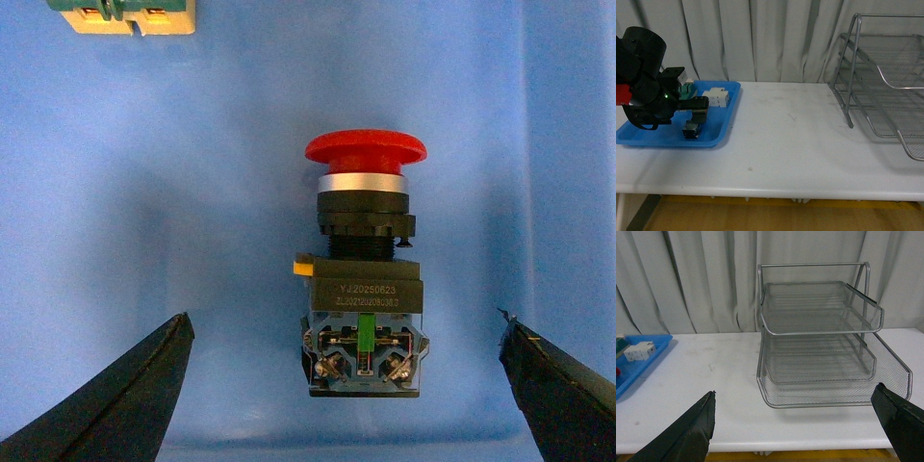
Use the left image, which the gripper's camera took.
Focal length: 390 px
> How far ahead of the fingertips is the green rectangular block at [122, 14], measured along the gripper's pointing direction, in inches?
2.7 in
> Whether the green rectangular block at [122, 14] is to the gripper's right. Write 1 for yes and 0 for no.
0
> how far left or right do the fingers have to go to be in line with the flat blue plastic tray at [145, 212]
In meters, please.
Left: 0.065 m
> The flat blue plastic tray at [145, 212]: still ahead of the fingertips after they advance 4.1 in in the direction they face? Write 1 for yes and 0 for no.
0
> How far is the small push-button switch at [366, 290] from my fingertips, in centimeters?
1.0 cm
